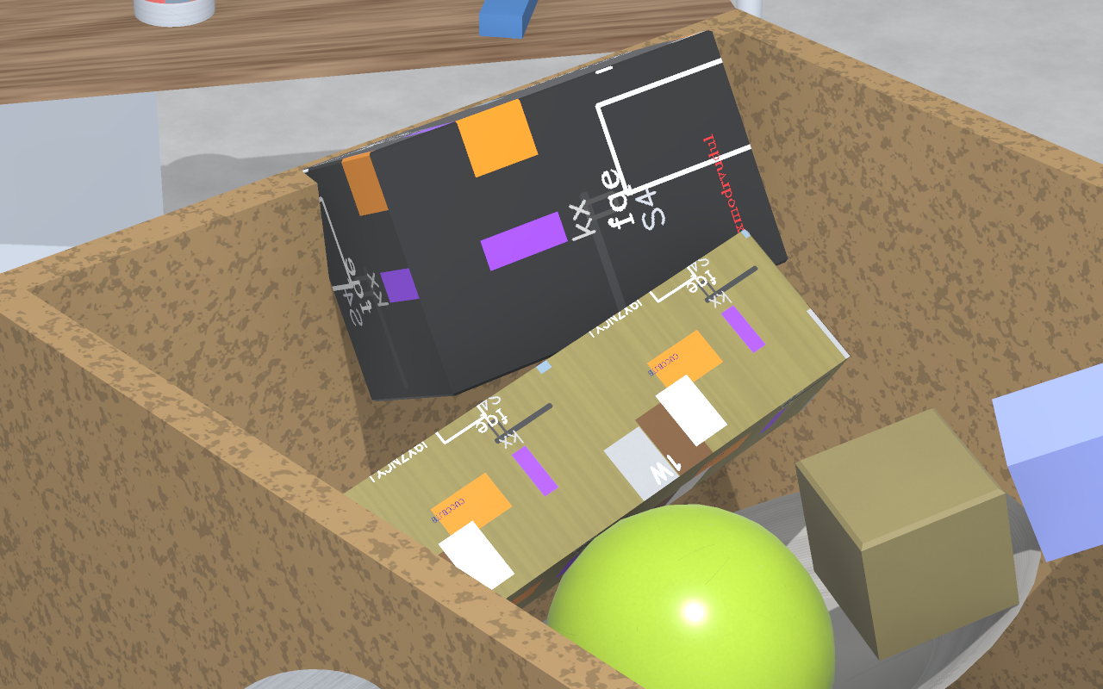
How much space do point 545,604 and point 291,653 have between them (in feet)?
0.933

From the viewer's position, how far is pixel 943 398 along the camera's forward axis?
1018 millimetres

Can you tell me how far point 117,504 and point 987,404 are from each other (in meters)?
0.298

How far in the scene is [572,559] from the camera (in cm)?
88.4

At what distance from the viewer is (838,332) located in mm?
1047

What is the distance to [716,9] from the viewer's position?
192.2 cm

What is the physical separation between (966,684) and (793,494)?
102mm

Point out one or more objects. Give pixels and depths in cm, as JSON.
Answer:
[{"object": "box", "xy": [536, 216], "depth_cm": 91.8}]

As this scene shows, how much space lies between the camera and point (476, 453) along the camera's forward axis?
34.42 inches

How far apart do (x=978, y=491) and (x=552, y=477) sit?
0.117 m

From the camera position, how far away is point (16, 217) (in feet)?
8.232

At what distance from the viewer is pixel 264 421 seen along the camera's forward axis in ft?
3.145

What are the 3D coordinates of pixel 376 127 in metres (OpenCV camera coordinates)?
(-0.162, -0.200, 2.923)

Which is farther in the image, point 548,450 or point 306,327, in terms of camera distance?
point 306,327

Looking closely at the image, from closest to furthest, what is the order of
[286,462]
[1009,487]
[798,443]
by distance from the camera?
[286,462], [1009,487], [798,443]

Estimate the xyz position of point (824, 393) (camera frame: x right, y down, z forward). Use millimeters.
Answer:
(91, 16, 1062)

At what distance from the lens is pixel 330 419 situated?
3.207 ft

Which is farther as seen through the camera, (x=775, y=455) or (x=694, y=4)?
(x=694, y=4)
